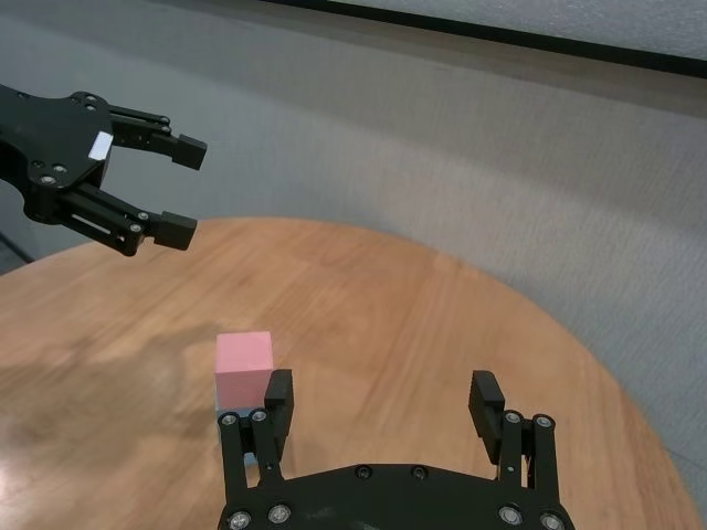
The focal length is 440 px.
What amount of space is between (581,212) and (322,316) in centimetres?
27.4

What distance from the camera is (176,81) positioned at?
71.7 cm

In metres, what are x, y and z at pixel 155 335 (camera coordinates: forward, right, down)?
(0.367, -0.168, 0.057)

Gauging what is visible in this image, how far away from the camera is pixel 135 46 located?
0.742 m

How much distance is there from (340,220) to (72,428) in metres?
0.414

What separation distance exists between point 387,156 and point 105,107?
34.2cm

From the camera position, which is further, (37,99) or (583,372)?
(583,372)

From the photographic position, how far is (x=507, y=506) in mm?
102

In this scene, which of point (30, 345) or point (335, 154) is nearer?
point (30, 345)

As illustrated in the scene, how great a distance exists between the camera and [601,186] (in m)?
0.407

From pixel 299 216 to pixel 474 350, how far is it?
1.206ft

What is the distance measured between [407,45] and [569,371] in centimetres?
36.6

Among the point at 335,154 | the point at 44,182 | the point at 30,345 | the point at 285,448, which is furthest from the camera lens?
the point at 335,154

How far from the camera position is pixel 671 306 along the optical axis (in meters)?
0.411

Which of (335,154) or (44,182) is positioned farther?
(335,154)

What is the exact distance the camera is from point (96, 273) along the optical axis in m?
0.429

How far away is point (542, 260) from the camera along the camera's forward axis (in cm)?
46.9

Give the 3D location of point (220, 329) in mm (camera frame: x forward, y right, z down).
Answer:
(382, -117, 55)

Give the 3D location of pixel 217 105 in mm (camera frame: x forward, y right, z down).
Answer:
(682, -214, -255)

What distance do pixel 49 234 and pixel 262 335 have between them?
1.497m

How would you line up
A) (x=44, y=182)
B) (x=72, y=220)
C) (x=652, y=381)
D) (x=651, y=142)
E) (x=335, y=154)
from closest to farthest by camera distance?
(x=44, y=182)
(x=72, y=220)
(x=651, y=142)
(x=652, y=381)
(x=335, y=154)

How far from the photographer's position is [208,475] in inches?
10.64

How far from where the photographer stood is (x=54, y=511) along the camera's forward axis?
243 millimetres
